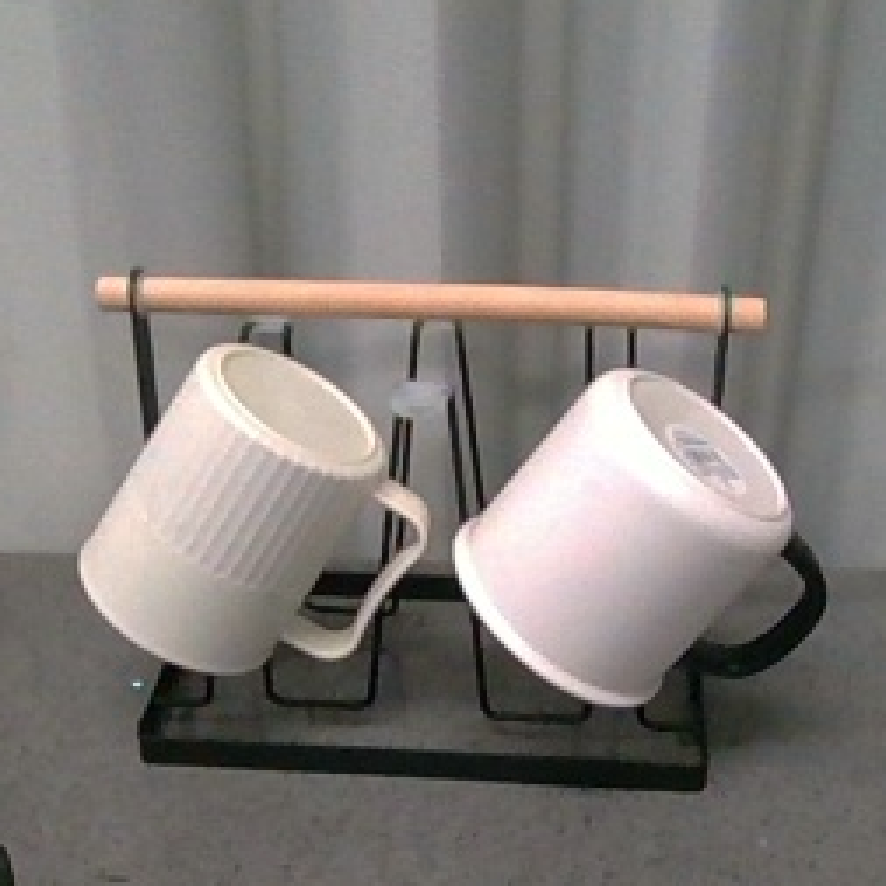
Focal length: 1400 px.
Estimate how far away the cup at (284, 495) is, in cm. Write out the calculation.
Actual size ~ 11.4 cm
Edges: (179, 663), (347, 396)
Size in the image = sqrt((347 - 179)**2 + (663 - 396)**2) = 315 px
Depth = focal length * actual size / size in the image = 1400 * 11.4 / 315 = 50.7 cm
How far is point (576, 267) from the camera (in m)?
0.665
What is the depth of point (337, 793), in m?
0.542
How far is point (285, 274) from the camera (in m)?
0.653
